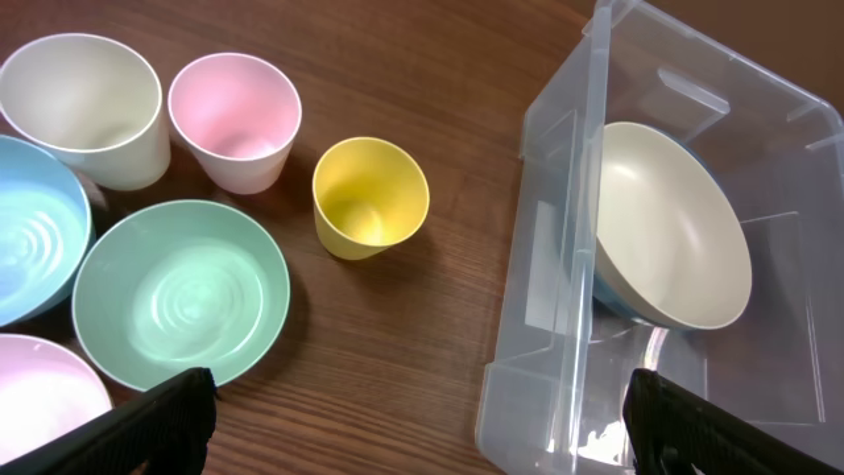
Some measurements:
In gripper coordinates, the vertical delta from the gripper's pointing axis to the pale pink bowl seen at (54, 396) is 13 cm down.
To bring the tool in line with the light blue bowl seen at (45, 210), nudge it left.
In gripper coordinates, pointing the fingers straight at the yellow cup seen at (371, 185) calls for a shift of 4 cm left and 4 cm down.
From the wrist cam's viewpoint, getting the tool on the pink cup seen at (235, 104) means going up.
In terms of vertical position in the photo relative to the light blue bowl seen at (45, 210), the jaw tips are further down.
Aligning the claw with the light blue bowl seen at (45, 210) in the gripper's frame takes 25 cm left and 4 cm down.
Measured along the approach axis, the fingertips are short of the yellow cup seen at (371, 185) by 25 cm.
